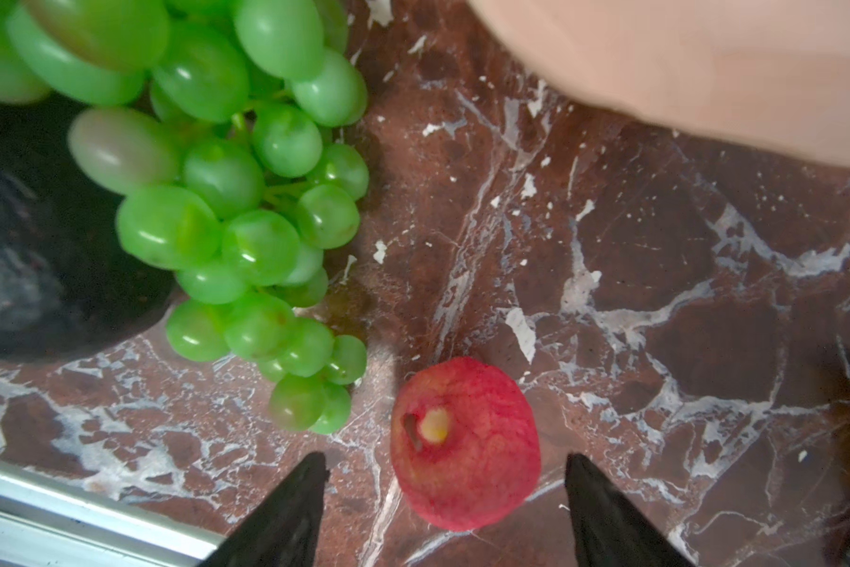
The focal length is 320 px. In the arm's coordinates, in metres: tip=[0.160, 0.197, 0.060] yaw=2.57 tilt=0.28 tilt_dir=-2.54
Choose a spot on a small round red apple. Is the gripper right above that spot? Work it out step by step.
Small round red apple: at (464, 433)
Going straight down, the gripper lands at: (434, 443)
Gap right in the picture: about 0.009 m
Gap up in the picture: about 0.004 m
Picture right, in the arm's axes = (cos(yaw), sin(yaw)) = (cos(2.57), sin(2.57)) = (-0.841, 0.541)
Picture up, in the arm's axes = (-sin(yaw), cos(yaw)) = (-0.541, -0.841)
Move = gap right * picture right + gap up * picture up = 0.009 * (-0.841, 0.541) + 0.004 * (-0.541, -0.841) = (-0.010, 0.002) m
New position = tip + move = (0.160, 0.197) + (-0.010, 0.002) = (0.150, 0.199) m
Length of the move = sqrt((-0.010)^2 + 0.002^2) = 0.010 m
Lined up (within 0.02 m)? 0.010 < 0.02, so yes
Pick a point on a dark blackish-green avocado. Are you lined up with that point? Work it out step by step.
Dark blackish-green avocado: at (80, 296)
Going straight down, the gripper lands at: (434, 443)
Gap right in the picture: about -0.088 m
Gap up in the picture: about 0.050 m
Picture right, in the arm's axes = (cos(yaw), sin(yaw)) = (cos(2.57), sin(2.57)) = (-0.841, 0.541)
Picture up, in the arm's axes = (-sin(yaw), cos(yaw)) = (-0.541, -0.841)
Move = gap right * picture right + gap up * picture up = -0.088 * (-0.841, 0.541) + 0.050 * (-0.541, -0.841) = (0.047, -0.090) m
New position = tip + move = (0.160, 0.197) + (0.047, -0.090) = (0.207, 0.107) m
Length of the move = sqrt(0.047^2 + (-0.090)^2) = 0.102 m
Lined up (within 0.02 m)? 0.102 >= 0.02, so no
